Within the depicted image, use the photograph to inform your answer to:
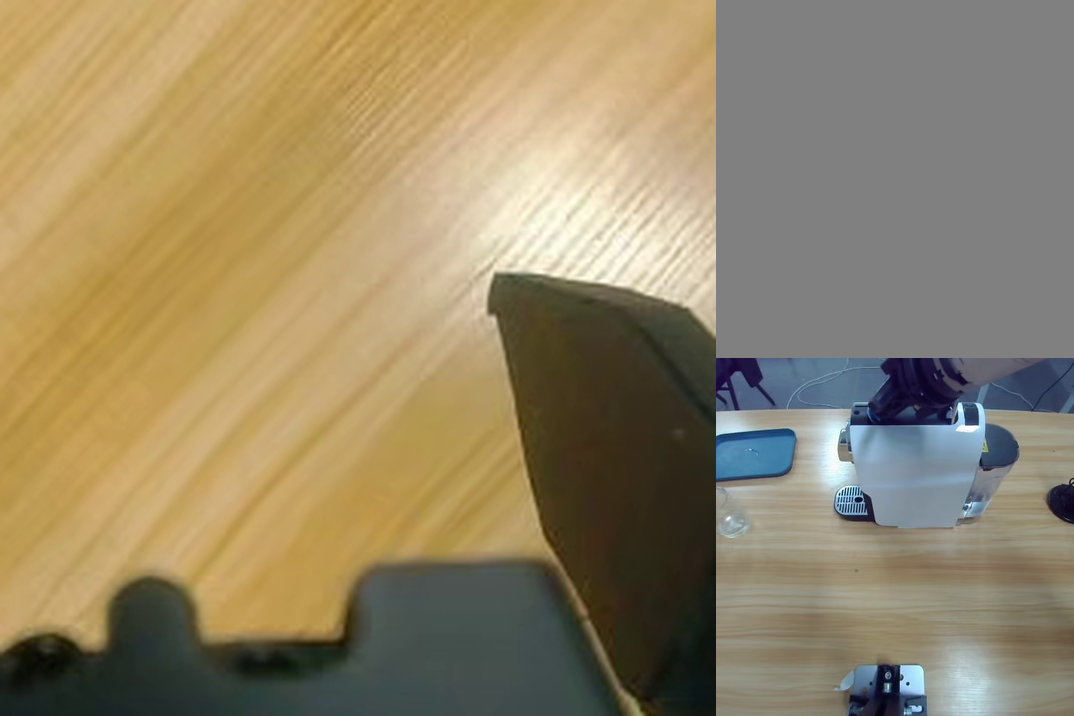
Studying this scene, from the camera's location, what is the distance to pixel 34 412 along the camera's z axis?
28.8 cm

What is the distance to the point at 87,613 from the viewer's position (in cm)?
28.2

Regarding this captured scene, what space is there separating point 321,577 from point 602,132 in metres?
0.168

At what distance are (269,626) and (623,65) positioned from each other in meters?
0.212

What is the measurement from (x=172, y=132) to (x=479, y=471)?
150 mm

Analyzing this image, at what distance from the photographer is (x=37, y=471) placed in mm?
286

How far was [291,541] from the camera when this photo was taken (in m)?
0.293

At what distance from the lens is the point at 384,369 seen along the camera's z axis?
301 mm

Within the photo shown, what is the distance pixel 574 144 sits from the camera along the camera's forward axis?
315 millimetres

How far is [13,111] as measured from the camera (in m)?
0.297

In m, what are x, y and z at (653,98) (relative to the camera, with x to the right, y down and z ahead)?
(0.091, -0.082, 0.319)

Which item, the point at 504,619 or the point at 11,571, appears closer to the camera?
the point at 504,619

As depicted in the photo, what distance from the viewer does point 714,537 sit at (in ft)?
0.282

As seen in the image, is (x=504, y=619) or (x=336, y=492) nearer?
(x=504, y=619)

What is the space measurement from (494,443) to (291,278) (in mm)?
83

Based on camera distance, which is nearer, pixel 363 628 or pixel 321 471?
pixel 363 628

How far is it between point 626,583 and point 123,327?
0.223 metres

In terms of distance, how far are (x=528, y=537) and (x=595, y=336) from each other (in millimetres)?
205

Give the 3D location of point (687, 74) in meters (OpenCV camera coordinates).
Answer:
(0.101, -0.089, 0.321)

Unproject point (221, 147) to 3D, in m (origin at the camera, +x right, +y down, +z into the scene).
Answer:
(-0.045, -0.071, 0.303)

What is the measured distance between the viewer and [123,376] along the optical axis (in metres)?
0.292
